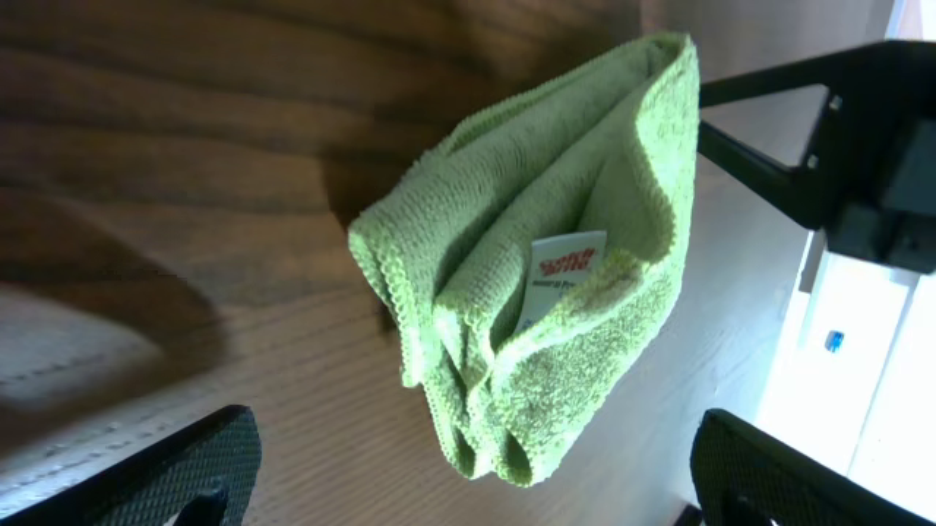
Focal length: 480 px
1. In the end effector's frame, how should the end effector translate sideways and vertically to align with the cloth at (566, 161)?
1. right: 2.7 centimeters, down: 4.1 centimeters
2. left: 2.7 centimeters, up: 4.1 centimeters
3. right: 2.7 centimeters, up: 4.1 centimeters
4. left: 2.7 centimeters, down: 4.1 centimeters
3
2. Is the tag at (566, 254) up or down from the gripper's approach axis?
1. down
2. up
2
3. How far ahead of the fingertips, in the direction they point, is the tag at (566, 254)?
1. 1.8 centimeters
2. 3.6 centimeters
2
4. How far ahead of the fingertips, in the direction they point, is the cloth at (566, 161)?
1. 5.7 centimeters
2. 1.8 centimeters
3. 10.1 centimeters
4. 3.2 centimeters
1
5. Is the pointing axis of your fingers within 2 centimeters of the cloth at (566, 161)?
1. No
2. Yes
1
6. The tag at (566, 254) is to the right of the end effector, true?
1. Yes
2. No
1
